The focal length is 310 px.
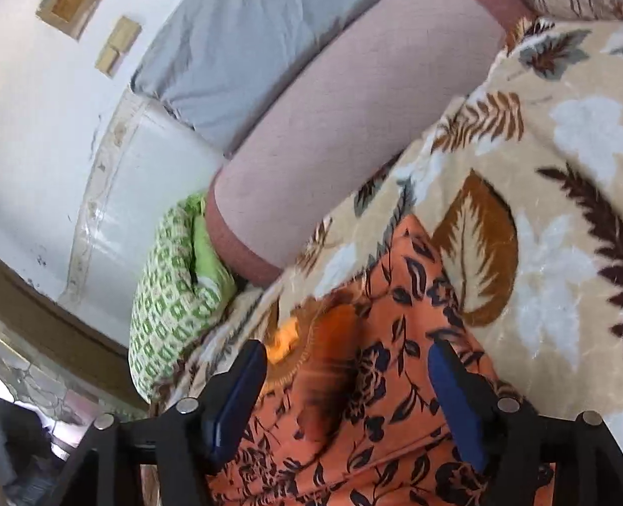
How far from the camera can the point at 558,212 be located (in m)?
0.18

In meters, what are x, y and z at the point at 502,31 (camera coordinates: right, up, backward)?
(0.307, 0.381, -0.343)

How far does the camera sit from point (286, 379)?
347mm

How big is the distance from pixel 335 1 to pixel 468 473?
69.5 centimetres

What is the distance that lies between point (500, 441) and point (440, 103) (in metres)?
0.49

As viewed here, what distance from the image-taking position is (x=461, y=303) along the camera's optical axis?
224 mm

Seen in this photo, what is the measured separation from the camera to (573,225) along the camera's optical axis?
16.4 cm

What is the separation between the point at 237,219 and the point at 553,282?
528 millimetres

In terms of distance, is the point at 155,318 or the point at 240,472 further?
the point at 155,318

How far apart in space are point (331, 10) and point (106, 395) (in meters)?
1.42

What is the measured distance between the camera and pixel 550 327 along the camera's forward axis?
149 millimetres

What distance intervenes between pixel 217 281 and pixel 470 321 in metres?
0.51

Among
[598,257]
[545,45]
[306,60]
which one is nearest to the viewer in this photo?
[598,257]

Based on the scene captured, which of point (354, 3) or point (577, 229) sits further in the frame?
point (354, 3)

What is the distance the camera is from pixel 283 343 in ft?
1.28

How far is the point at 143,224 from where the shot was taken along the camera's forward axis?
0.91 m

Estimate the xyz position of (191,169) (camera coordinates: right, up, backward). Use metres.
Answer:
(-0.346, 0.237, -0.813)

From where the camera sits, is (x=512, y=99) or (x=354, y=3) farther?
(x=354, y=3)

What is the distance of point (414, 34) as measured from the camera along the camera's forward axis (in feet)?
1.28

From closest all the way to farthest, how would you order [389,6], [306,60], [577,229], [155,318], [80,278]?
[577,229] → [389,6] → [306,60] → [155,318] → [80,278]

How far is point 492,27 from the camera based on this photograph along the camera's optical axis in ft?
1.13

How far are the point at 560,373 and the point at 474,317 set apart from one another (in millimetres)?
86

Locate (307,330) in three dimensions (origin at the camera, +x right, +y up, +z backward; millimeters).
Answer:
(-5, -90, -353)
